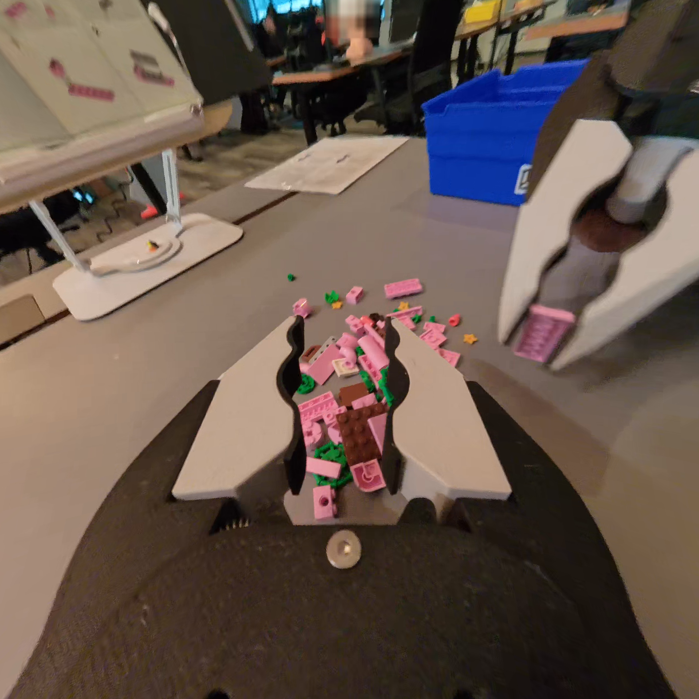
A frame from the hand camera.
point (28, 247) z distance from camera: 59.6 in
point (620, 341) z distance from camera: 8.3 in
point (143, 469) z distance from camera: 2.6 in
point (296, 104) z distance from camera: 98.9 in
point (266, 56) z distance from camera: 117.9 in
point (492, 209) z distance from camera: 14.3 in
